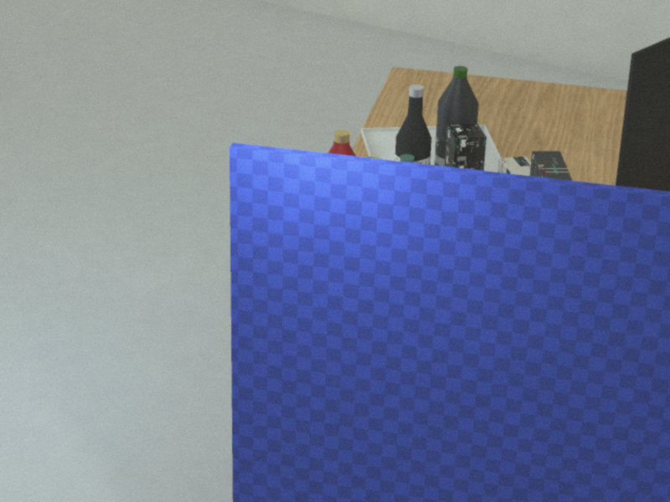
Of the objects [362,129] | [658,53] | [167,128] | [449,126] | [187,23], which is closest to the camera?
[658,53]

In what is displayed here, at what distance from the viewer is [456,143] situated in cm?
322.4

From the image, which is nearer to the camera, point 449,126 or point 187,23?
point 449,126

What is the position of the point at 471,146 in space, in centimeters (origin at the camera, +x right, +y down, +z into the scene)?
(28.6, -21.9, 323.5)

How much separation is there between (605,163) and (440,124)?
50.9 cm

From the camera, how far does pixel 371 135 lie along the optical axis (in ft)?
12.170

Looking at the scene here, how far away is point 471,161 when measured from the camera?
3.251 metres

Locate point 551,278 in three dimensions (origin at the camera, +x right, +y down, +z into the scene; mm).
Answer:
(355, 45, 2531)

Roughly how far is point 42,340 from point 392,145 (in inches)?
45.31

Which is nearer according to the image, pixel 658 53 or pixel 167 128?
pixel 658 53

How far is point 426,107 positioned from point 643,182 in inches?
32.88

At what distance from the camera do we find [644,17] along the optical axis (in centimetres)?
574.0

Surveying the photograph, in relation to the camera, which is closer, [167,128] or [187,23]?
[167,128]

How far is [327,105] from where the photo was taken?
5.606m

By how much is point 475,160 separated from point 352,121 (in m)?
2.255

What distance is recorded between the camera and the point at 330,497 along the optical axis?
283.8cm

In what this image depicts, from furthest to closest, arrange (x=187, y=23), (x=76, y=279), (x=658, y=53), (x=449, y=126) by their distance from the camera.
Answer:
1. (x=187, y=23)
2. (x=76, y=279)
3. (x=449, y=126)
4. (x=658, y=53)

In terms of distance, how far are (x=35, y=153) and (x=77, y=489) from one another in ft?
6.170

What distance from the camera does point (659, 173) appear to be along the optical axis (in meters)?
3.215

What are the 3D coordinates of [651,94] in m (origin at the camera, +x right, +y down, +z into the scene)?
(0.632, -0.313, 3.075)

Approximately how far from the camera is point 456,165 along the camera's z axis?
10.659ft

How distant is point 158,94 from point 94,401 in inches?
79.09

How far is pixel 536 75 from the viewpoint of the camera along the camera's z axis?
5908 millimetres
